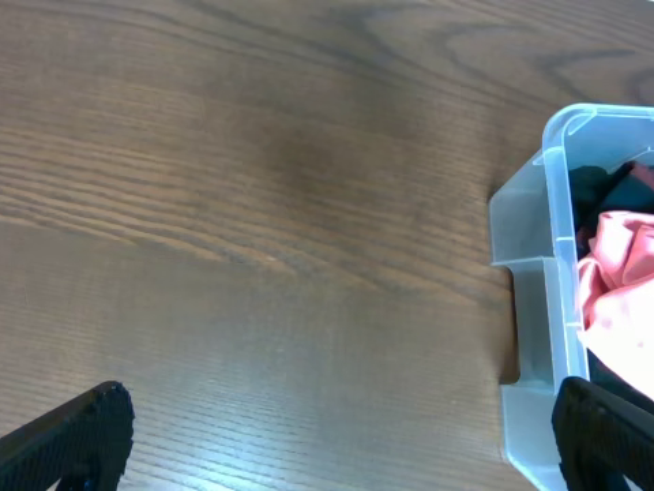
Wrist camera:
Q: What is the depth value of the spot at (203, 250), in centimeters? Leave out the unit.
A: 37.3
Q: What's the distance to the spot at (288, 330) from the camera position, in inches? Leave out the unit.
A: 14.4
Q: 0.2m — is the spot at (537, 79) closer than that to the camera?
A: no
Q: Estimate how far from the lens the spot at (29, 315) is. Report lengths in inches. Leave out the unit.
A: 13.9
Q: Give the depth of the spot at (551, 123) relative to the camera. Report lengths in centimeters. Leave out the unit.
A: 27.6
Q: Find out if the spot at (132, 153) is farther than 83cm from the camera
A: no
